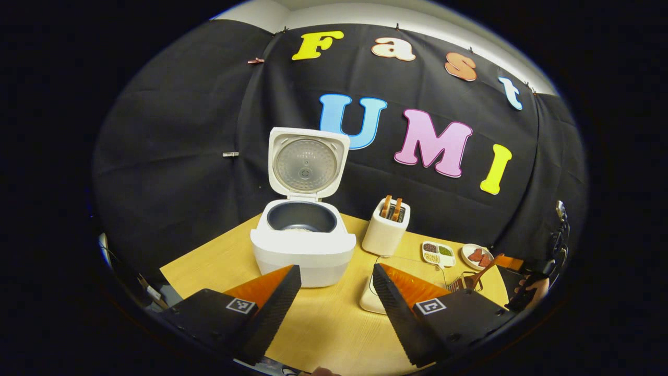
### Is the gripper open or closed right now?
It's open.

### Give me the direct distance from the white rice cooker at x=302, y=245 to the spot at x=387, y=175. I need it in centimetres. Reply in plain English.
The distance from the white rice cooker at x=302, y=245 to the spot at x=387, y=175 is 59.3 cm.

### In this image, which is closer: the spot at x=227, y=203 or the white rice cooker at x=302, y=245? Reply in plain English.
When the spot at x=227, y=203 and the white rice cooker at x=302, y=245 are compared by distance to the camera, the closer is the white rice cooker at x=302, y=245.

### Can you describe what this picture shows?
A fisheye view from a gripper shows a wooden table with an open white rice cooker, a white toaster holding bread and some small dishes, in front of a black curtain with colorful letters reading "Fast UMI".

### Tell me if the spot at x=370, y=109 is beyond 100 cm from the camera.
No.

